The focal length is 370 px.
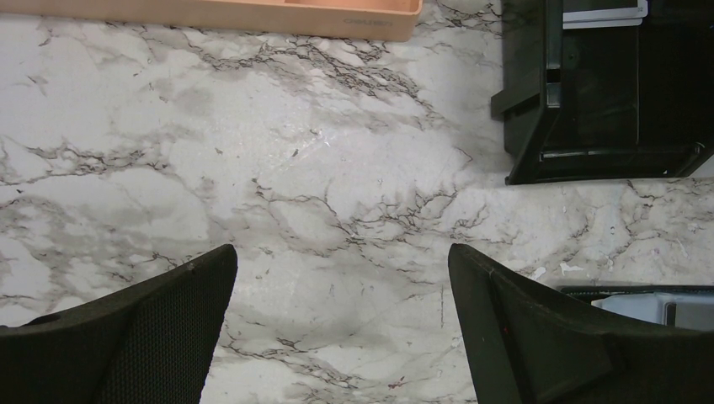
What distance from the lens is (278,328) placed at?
10.71 inches

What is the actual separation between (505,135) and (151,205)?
10.32 inches

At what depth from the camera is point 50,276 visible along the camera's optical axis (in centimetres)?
26.7

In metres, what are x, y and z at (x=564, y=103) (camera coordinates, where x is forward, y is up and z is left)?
(0.262, 0.074, -0.148)

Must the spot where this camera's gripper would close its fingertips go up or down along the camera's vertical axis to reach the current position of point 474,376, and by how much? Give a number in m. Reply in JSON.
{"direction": "down", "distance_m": 0.038}

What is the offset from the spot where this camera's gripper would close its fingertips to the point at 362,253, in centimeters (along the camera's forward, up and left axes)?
(12.0, -1.6, -0.9)

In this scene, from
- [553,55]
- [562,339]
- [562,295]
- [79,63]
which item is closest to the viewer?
[562,339]

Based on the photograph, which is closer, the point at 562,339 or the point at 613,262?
the point at 562,339

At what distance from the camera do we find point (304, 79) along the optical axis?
26.2cm

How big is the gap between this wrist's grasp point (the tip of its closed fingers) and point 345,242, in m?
0.120

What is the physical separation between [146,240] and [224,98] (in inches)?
4.69

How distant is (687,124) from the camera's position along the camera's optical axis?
0.230 meters

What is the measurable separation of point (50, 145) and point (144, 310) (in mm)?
258

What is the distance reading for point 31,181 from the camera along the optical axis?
26.3 cm

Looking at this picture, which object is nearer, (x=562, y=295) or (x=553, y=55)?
(x=562, y=295)

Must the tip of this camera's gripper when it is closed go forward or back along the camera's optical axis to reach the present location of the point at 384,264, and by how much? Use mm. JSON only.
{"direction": "forward", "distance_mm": 121}

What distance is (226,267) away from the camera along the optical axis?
0.446 feet

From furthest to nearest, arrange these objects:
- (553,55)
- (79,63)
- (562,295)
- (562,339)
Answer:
1. (79,63)
2. (553,55)
3. (562,295)
4. (562,339)

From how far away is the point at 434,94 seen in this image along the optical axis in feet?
0.864

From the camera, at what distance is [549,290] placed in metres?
0.095

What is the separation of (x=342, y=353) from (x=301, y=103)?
0.612 feet

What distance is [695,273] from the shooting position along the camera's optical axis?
0.274 meters

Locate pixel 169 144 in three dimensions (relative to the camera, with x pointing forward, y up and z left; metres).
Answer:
(0.263, 0.045, 0.138)

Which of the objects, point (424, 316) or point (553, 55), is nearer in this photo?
point (553, 55)

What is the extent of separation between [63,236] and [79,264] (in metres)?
0.024

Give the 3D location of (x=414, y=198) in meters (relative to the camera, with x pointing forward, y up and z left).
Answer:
(0.268, 0.006, -0.040)

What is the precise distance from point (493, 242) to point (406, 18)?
0.547 feet
